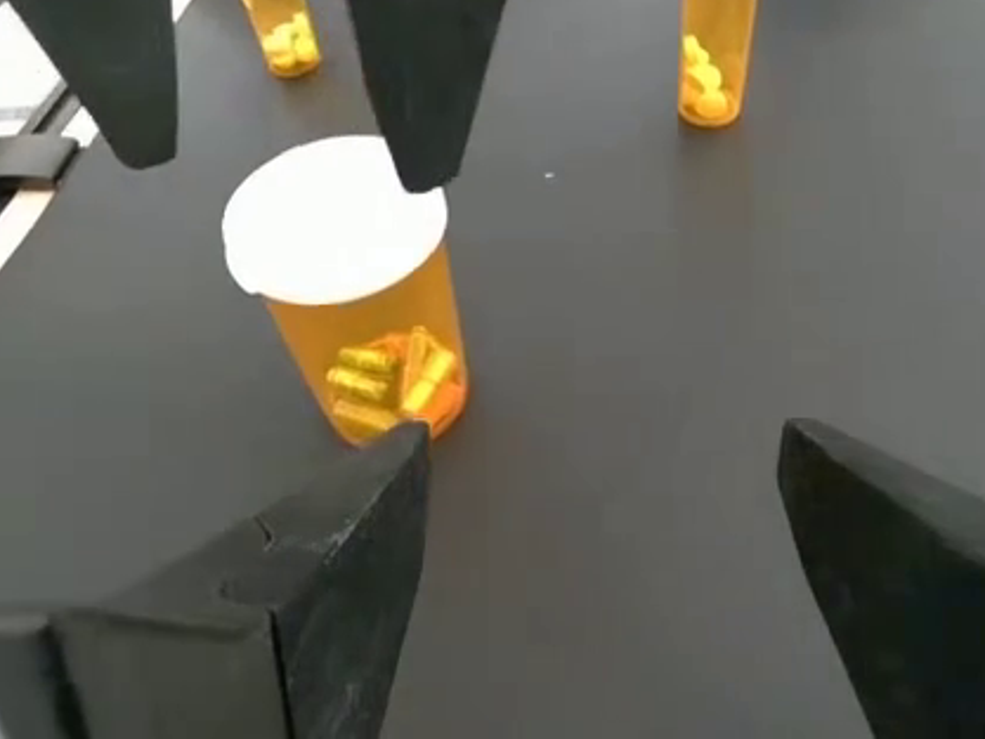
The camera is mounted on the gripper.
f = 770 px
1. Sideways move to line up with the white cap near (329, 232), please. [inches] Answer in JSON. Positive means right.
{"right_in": -2.0}
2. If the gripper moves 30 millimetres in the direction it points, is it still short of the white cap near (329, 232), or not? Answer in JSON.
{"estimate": true}
